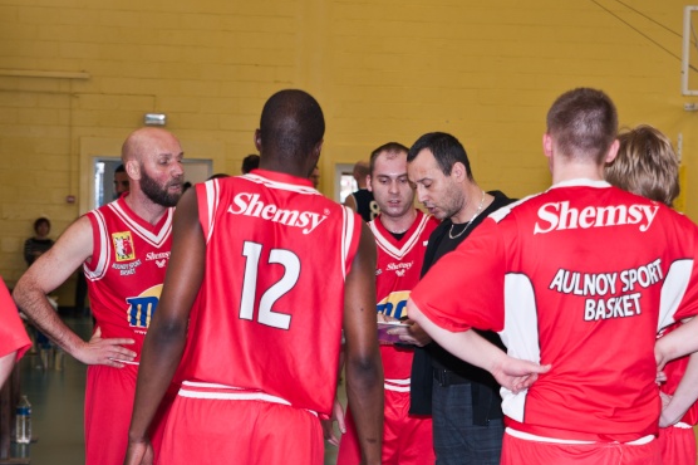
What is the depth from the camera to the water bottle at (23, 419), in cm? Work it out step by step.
Edge pixels: (23, 395), (23, 444)
True span across the line of sight ≈ 37.8 cm
Apparent span = 444 - 395 = 49 px
Focal length ≈ 1130 px
Distance = focal length · true span / apparent span = 1130 · 37.8 / 49 = 871.7 cm
